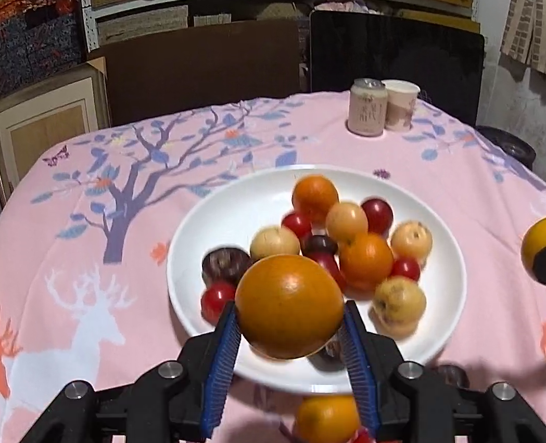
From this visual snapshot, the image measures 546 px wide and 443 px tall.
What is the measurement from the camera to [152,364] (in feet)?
0.707

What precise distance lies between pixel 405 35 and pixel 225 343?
5.033 ft

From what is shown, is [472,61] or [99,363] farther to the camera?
[472,61]

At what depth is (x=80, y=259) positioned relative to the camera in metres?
0.303

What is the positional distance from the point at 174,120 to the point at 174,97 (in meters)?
0.758

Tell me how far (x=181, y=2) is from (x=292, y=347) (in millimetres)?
1428

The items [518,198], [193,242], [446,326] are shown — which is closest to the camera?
[446,326]

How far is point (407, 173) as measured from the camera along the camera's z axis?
1.393 ft

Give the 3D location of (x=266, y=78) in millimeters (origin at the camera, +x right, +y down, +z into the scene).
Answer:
(-34, -617, 1282)

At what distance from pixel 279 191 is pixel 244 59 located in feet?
3.580

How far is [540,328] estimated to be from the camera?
19.4cm

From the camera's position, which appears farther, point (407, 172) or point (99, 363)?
point (407, 172)

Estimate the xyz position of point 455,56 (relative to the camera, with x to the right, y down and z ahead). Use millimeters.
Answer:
(915, -854, 1285)

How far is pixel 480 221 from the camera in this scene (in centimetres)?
33.0

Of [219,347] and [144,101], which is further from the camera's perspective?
[144,101]

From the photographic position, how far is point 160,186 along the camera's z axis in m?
0.402

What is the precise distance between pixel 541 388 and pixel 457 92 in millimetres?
1676

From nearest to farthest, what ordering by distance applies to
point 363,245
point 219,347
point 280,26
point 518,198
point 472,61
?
point 219,347
point 363,245
point 518,198
point 280,26
point 472,61

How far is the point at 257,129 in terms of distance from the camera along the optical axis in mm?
534

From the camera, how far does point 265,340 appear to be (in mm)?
98

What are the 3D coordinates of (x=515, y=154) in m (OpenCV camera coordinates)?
(1.111, -0.324, 1.147)

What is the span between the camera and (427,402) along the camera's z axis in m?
0.061

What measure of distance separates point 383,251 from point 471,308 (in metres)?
0.105
